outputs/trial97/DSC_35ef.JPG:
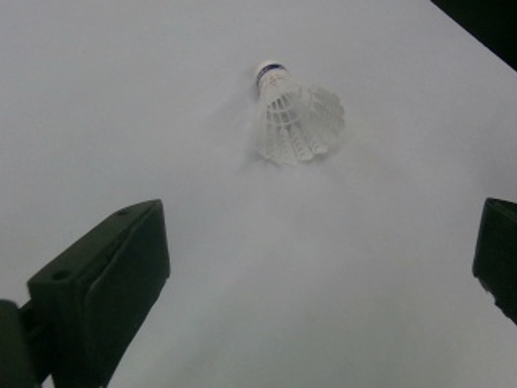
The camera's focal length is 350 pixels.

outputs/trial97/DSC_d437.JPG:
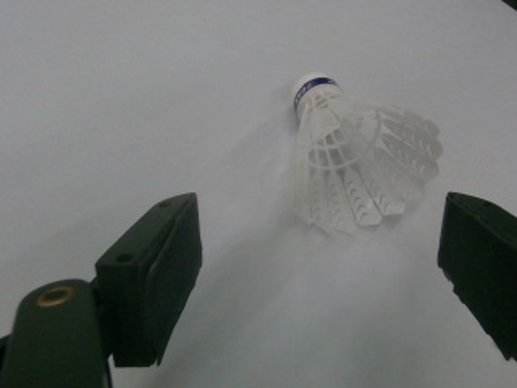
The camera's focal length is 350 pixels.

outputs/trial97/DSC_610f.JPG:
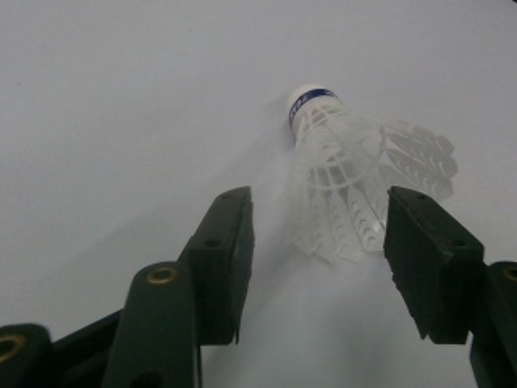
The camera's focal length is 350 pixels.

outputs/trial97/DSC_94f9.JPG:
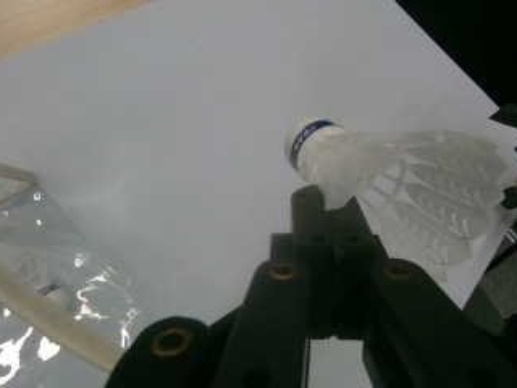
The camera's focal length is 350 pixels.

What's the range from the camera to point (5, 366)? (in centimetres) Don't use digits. twenty-six centimetres
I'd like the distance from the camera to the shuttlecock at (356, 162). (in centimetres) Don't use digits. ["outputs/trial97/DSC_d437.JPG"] seventeen centimetres
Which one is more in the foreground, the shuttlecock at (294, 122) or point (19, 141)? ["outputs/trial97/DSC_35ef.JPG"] point (19, 141)
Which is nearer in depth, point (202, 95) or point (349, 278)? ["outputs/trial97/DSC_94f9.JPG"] point (349, 278)
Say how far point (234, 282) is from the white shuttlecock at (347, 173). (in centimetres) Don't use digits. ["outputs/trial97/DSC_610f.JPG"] nine centimetres
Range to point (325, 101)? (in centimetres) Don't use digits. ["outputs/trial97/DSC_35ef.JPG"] twenty-three centimetres
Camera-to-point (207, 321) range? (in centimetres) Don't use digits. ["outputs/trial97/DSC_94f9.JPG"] thirty-one centimetres
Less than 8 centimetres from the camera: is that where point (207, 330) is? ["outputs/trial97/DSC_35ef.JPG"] no
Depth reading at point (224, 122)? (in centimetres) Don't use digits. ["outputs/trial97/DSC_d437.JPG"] eighteen centimetres
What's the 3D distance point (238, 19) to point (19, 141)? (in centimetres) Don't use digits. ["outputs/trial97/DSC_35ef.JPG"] twenty centimetres
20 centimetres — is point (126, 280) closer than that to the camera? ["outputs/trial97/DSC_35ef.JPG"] yes
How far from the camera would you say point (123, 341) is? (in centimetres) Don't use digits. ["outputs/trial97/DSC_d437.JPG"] seven centimetres
